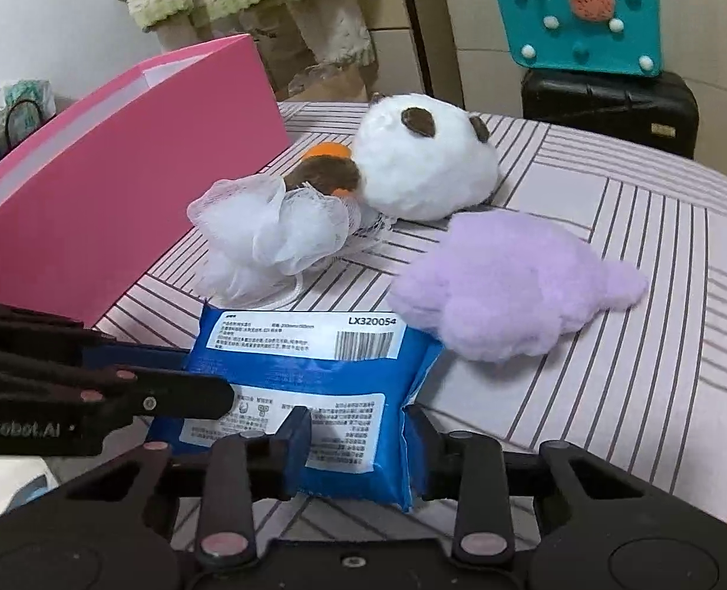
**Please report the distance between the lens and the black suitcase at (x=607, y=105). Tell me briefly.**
Close to 63.7 cm.

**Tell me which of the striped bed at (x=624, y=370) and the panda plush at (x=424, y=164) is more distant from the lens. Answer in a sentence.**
It's the panda plush.

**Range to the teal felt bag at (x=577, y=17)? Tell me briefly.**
58.8 cm, roughly.

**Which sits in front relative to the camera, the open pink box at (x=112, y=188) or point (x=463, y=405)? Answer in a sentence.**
That would be point (x=463, y=405).

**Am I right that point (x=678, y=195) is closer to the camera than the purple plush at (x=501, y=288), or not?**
no

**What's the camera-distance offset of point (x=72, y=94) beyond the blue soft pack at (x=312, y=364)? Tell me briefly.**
by 92.7 cm

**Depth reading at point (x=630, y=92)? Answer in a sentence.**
It's 60.8 cm away.

